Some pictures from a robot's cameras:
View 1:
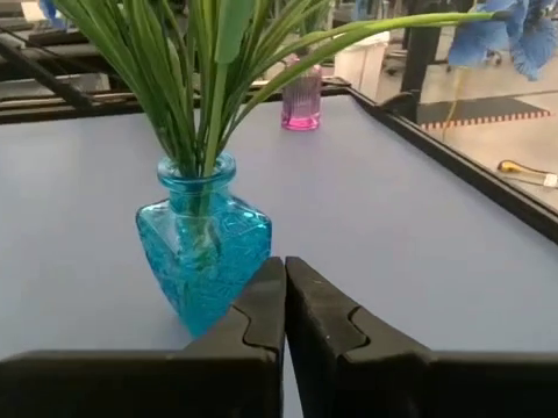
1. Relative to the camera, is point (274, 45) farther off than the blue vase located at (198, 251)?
No
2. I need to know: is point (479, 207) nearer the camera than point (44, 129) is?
Yes
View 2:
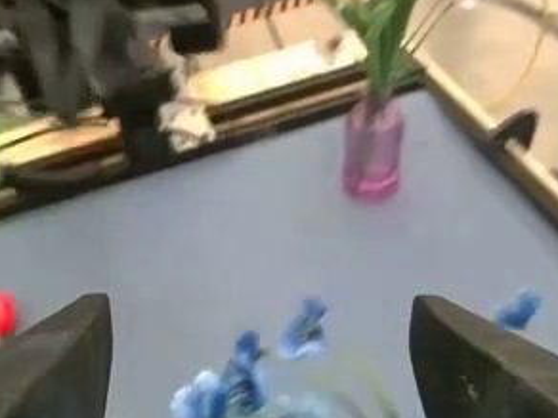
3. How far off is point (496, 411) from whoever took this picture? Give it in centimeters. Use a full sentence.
The camera depth at point (496, 411) is 8.3 cm.
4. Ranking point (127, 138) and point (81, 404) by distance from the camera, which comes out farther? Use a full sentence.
Of the pair point (127, 138) and point (81, 404), the one farther out is point (127, 138).
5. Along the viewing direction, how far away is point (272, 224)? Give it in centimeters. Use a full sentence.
The range from the camera to point (272, 224) is 70.2 cm.
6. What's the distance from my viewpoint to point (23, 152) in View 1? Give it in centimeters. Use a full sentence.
The distance from the camera to point (23, 152) in View 1 is 54.0 cm.
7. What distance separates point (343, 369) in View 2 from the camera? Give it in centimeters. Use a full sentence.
Point (343, 369) in View 2 has a depth from the camera of 57.1 cm.
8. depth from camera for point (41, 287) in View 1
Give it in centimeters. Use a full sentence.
The estimated depth of point (41, 287) in View 1 from the camera is 30.3 cm.
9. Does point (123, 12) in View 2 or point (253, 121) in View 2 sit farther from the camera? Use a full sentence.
Out of point (123, 12) in View 2 and point (253, 121) in View 2, the one further from the camera is point (253, 121) in View 2.
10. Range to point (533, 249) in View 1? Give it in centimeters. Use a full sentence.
The z-distance from the camera to point (533, 249) in View 1 is 37.0 cm.
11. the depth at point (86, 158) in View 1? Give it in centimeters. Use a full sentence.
Point (86, 158) in View 1 appears at a camera distance of 52.3 cm.
